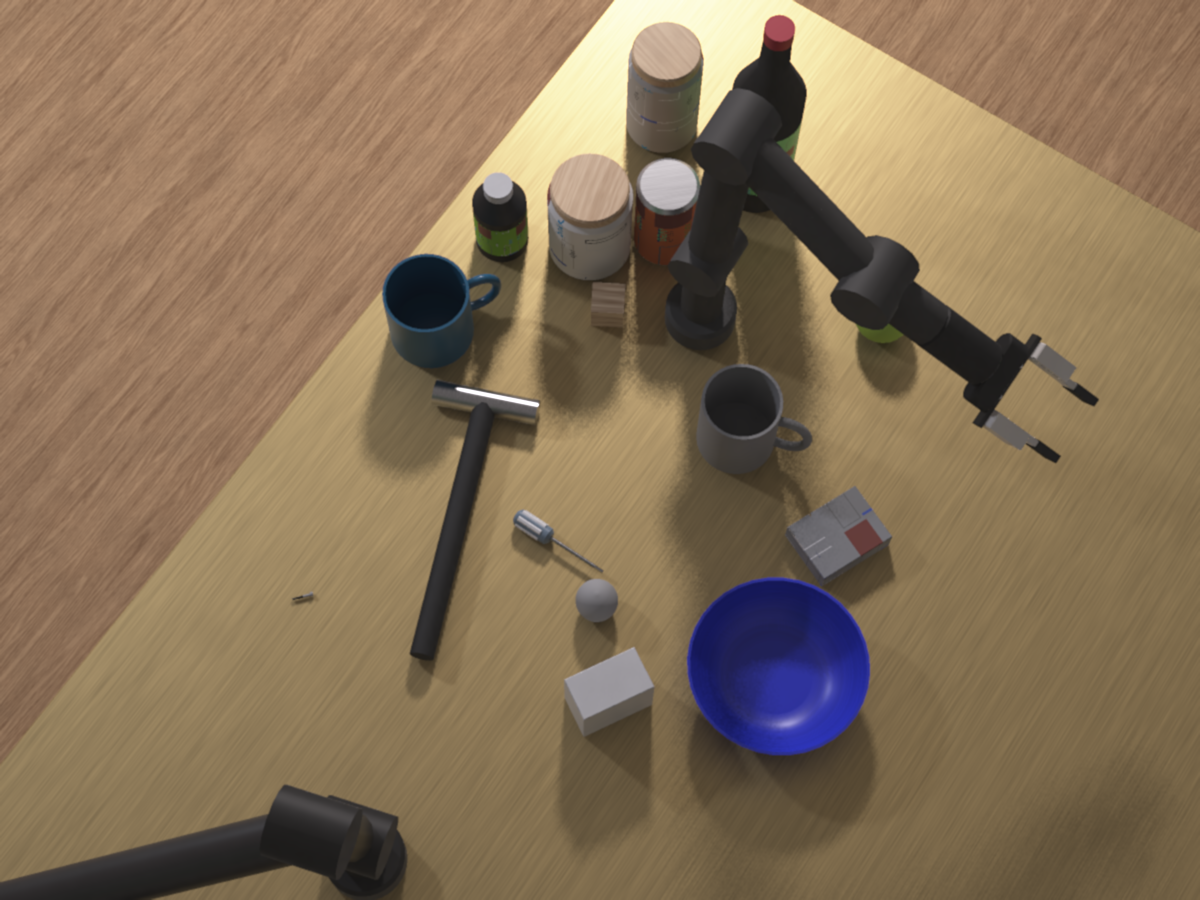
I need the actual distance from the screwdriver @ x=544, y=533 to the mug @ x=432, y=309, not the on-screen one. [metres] 0.29 metres
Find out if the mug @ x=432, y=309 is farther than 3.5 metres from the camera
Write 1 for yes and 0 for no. 0
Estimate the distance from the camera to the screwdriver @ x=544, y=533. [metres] 2.01 metres
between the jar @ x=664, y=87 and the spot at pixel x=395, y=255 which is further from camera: the spot at pixel x=395, y=255
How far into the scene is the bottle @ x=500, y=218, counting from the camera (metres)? 2.06 metres
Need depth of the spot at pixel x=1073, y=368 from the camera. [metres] 1.84 metres
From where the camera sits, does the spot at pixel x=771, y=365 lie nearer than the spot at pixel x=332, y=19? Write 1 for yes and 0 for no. 1
